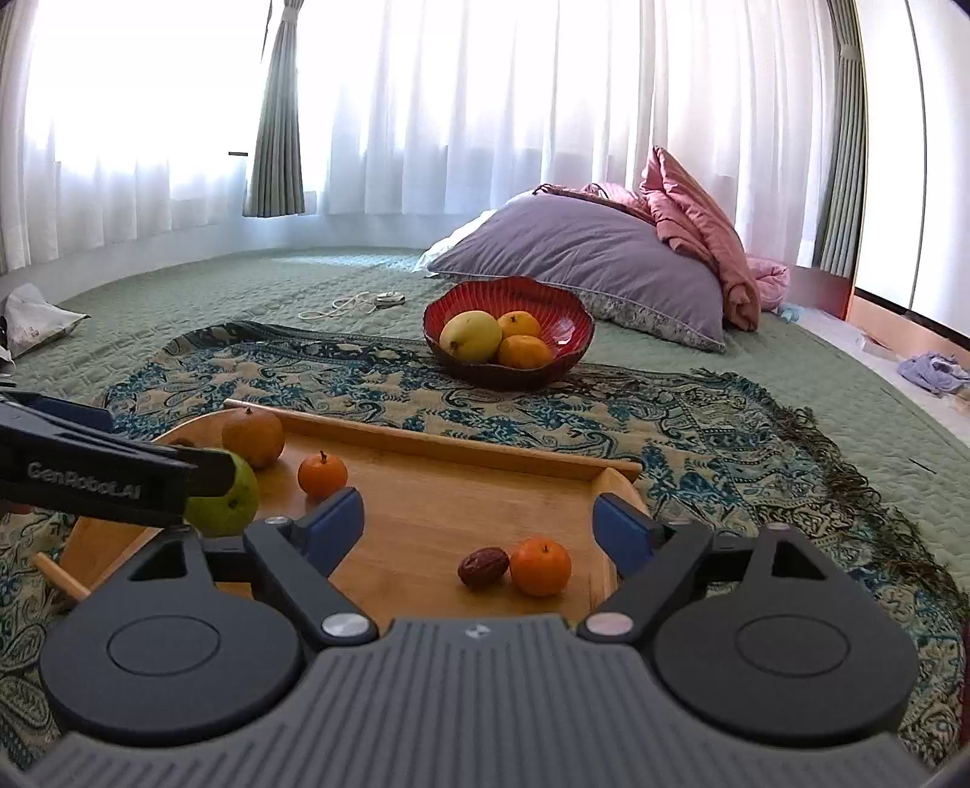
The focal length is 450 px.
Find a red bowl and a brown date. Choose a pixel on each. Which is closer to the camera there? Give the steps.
Red bowl: pixel (570, 328), depth ≈ 57.7 cm
Brown date: pixel (484, 567), depth ≈ 23.8 cm
Compare the depths: 23.8 < 57.7
Closer: brown date
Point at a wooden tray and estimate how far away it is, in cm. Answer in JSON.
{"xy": [437, 443], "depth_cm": 35.5}
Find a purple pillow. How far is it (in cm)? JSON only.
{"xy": [582, 255], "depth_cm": 88.3}
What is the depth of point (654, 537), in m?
0.101
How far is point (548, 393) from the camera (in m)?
0.505
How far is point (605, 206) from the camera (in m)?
1.008
